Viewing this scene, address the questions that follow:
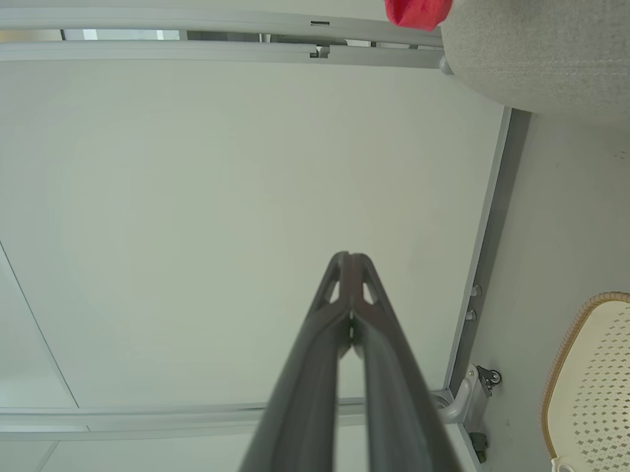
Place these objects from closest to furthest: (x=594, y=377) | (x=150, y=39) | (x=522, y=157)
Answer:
(x=594, y=377)
(x=150, y=39)
(x=522, y=157)

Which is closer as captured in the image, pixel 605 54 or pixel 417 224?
pixel 605 54

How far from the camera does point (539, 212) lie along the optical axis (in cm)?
66.1

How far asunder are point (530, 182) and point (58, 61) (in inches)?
39.65

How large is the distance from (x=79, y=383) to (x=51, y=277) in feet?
1.238

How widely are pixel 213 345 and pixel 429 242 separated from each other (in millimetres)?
659

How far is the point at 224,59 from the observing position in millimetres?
636

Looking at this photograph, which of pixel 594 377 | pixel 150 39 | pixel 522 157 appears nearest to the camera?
pixel 594 377

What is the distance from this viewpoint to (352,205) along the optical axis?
0.758 metres

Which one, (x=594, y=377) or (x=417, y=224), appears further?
(x=417, y=224)

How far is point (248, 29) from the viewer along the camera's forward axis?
2.018 feet

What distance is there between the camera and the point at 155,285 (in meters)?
0.846

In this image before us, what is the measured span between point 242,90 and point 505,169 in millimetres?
643

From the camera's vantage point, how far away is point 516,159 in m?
0.738

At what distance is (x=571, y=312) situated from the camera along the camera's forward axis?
0.572m

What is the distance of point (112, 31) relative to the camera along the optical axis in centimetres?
61.0

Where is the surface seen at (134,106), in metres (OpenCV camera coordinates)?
(-0.364, -0.262, 0.669)

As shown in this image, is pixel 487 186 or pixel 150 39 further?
pixel 487 186

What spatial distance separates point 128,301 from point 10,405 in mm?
628

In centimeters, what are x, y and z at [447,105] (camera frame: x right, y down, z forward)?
(28.3, -27.7, 66.1)

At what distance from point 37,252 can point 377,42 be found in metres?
0.917

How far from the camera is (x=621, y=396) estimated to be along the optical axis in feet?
1.374

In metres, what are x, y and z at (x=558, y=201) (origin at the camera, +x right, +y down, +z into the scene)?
(0.489, -0.069, 0.603)
